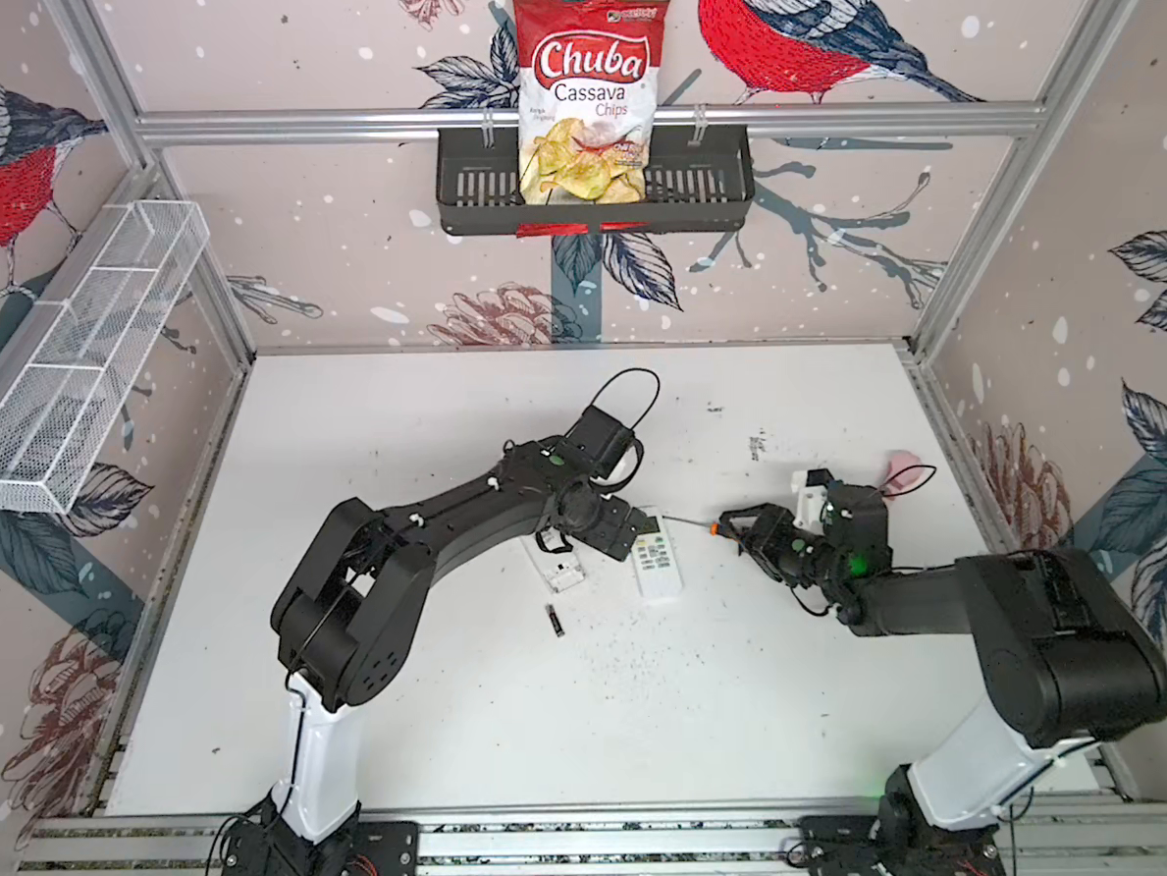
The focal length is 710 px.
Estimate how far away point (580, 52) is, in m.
0.832
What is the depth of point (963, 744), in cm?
58.9
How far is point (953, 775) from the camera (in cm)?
60.6
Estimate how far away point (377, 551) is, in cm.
55.3
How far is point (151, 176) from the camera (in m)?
0.968
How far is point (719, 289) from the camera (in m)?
1.209
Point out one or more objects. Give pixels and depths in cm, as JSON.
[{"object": "Chuba cassava chips bag", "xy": [589, 69], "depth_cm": 84.3}, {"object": "white wire mesh shelf", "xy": [40, 440], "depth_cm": 71.8}]
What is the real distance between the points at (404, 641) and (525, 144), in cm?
62.0
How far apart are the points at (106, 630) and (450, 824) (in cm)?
50.1
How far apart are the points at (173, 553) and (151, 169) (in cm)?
54.1
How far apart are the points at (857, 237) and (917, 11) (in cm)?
32.9
